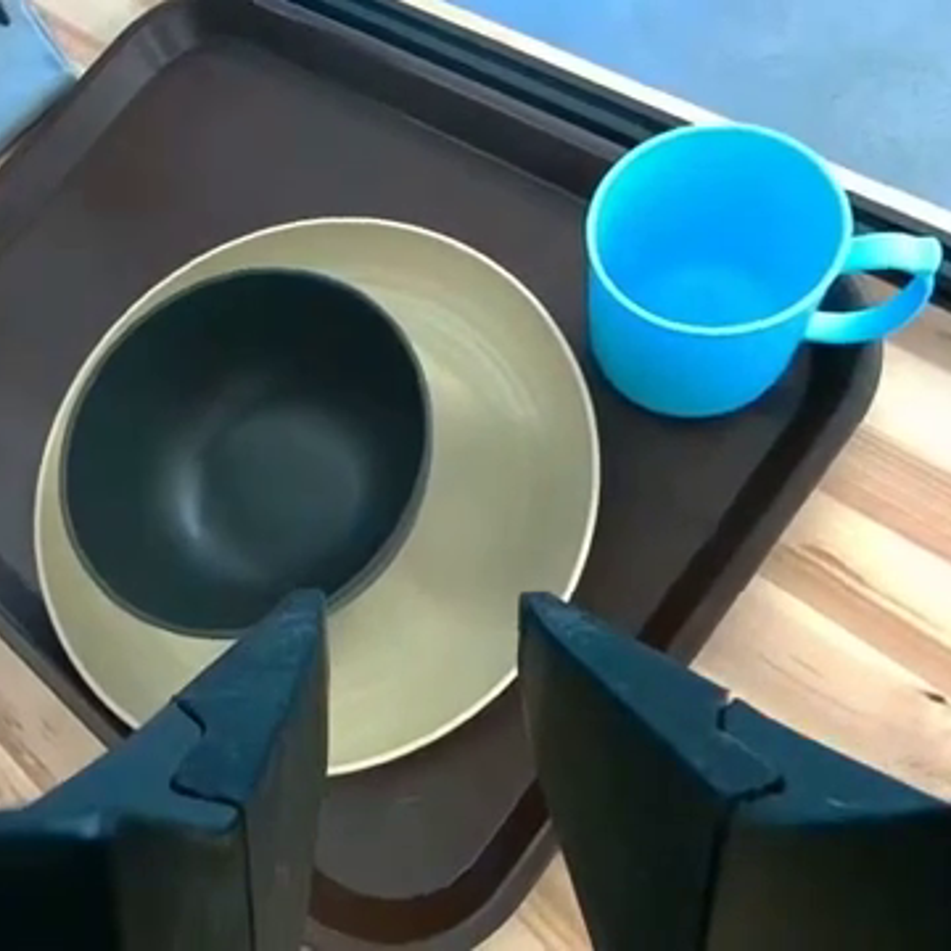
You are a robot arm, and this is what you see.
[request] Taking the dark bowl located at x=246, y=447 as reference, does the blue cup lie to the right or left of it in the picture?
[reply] right
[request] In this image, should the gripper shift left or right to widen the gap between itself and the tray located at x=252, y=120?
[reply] right
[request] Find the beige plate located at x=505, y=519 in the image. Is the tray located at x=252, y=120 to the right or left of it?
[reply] left
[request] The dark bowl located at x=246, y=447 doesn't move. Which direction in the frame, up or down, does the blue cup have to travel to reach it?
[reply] down
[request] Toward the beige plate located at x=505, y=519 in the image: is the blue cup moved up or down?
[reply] down
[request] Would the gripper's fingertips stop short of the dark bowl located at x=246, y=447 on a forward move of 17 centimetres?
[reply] yes
